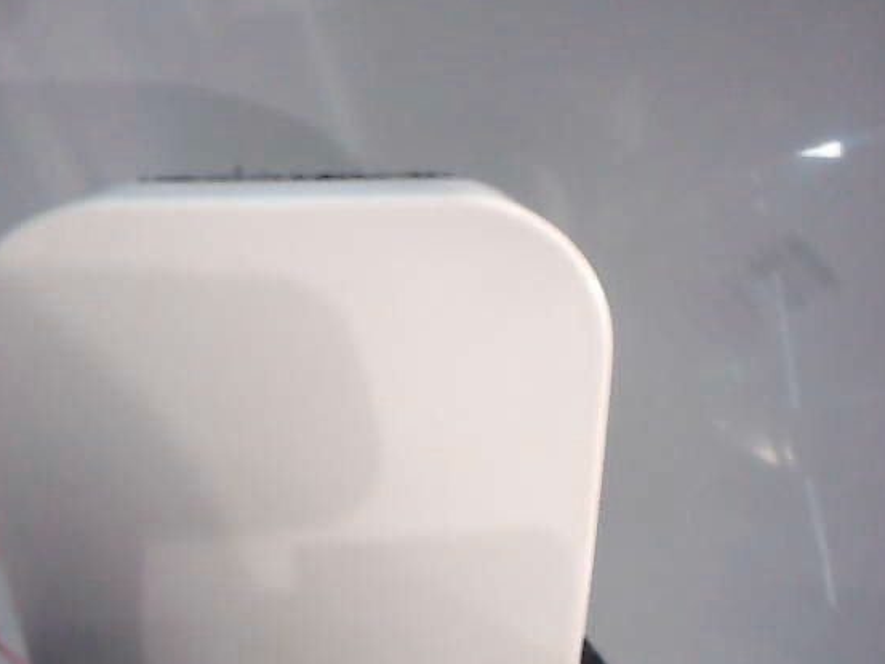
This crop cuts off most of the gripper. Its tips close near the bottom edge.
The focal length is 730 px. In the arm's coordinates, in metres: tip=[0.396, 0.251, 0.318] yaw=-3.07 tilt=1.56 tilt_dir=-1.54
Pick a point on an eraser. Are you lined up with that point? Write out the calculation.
Eraser: pixel (298, 450)
Going straight down, the gripper lands at: (333, 650)
Gap right in the image ≈ -0.032 m
Gap up in the image ≈ 0.001 m
Image right, in the arm's axes = (cos(yaw), sin(yaw)) = (cos(-3.07), sin(-3.07)) = (-0.997, -0.072)
Image up, in the arm's axes = (-sin(yaw), cos(yaw)) = (0.072, -0.997)
Move = gap right × image right + gap up × image up = -0.032 × (-0.997, -0.072) + 0.001 × (0.072, -0.997) = (0.032, 0.001) m
Goal = tip + move = (0.396, 0.251) + (0.032, 0.001) = (0.428, 0.252) m
Distance to move = √(0.032² + 0.001²) = 0.032 m
Lined up (within 0.02 m)? 0.032 ≥ 0.02, so no
